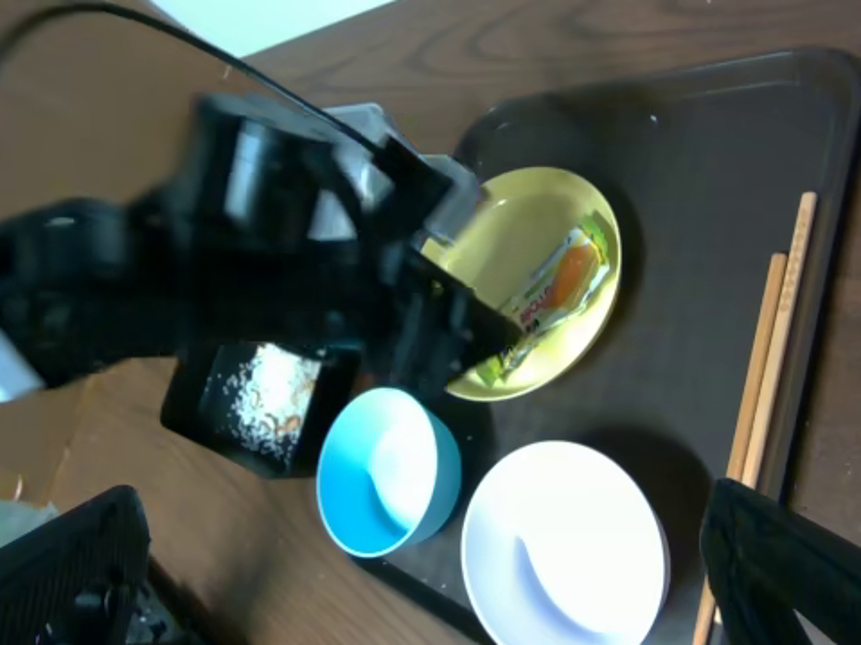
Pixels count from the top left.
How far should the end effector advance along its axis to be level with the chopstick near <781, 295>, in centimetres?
22.5 centimetres
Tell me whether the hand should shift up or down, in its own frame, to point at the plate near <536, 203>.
down
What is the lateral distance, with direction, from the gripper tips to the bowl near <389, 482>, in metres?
left by 0.021 metres
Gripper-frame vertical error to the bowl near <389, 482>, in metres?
down by 0.236 metres
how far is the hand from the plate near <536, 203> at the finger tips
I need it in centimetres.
38.7 centimetres
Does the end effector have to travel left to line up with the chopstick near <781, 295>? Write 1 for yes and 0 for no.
0
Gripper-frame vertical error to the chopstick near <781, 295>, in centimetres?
down by 4.9 centimetres
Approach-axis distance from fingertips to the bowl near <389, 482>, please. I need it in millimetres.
293 millimetres
